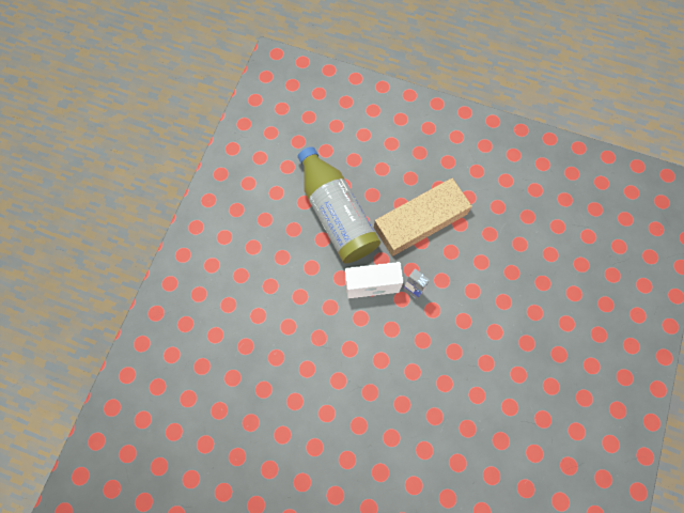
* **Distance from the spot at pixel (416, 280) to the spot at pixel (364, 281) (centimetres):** 7.1 centimetres
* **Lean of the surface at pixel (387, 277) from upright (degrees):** 90 deg
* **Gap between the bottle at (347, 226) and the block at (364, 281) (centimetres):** 1.8 centimetres
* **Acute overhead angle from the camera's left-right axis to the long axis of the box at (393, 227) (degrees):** 30 deg
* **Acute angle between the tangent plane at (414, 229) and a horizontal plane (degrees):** 1 deg
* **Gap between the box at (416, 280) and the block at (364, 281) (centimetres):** 0.7 centimetres
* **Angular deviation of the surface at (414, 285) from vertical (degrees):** 1 deg
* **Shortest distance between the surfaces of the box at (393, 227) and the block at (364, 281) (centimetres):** 2.6 centimetres
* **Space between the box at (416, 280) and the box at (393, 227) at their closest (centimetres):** 4.7 centimetres
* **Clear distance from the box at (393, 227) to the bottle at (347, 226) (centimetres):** 0.8 centimetres
